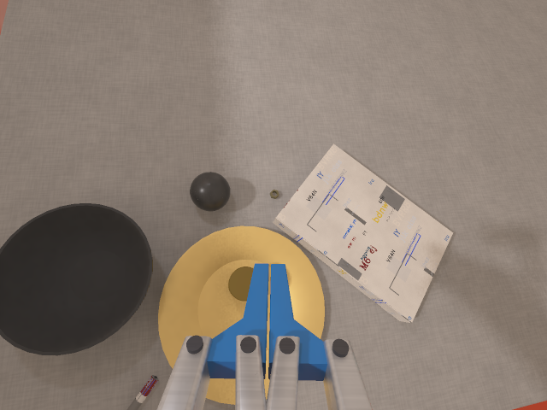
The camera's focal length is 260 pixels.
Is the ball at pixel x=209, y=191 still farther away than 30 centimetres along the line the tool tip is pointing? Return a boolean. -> false
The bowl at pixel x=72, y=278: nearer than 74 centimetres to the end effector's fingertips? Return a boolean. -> true
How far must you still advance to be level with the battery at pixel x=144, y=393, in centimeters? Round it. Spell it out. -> seven centimetres
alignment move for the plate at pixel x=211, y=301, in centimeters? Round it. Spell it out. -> left by eight centimetres, down by twenty-two centimetres
